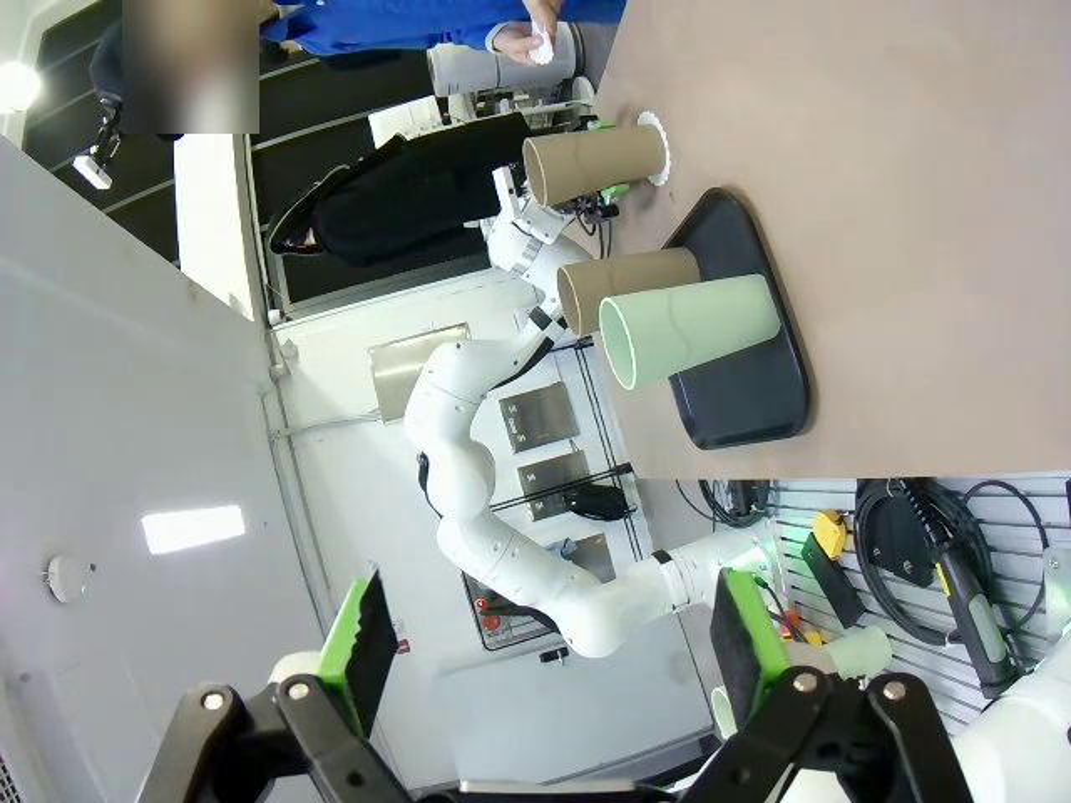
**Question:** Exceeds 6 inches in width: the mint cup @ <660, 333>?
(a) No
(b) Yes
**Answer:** a

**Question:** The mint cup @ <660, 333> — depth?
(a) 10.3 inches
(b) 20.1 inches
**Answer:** b

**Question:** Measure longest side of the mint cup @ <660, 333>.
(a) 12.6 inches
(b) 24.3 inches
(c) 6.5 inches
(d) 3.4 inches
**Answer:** c

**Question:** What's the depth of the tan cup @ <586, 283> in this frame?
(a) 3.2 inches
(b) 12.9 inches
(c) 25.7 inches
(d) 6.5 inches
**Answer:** c

